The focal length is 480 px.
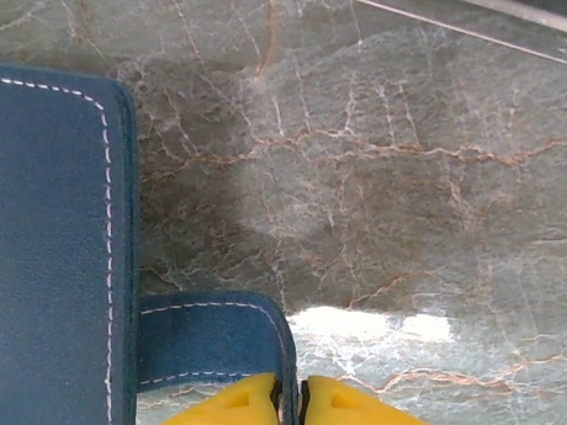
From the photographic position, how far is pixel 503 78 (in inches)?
3.57

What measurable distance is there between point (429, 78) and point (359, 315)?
0.06m

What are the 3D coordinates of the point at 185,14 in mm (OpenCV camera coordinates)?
(-20, -40, 98)

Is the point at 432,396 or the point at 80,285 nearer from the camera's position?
the point at 80,285

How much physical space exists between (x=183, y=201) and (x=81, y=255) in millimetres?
33

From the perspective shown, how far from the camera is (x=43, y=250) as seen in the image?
0.09 metres

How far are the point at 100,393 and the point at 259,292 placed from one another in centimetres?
4.0

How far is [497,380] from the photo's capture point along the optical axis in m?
0.11

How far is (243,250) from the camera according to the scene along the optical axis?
11.2cm

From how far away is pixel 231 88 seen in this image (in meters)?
0.10

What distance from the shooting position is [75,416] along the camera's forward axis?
0.09 m

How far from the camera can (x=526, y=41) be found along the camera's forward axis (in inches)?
3.45

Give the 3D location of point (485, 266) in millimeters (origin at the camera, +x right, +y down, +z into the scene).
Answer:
(44, 12, 103)

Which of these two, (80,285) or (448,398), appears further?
(448,398)

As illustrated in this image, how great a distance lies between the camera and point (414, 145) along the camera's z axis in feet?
0.32

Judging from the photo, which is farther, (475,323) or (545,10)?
(475,323)

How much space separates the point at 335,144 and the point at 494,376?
0.07 m

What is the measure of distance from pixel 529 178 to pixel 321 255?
0.05 m

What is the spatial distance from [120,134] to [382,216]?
0.06 metres

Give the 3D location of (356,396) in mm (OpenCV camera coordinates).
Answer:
(13, 31, 81)

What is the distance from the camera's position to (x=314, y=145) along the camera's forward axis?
10.2cm
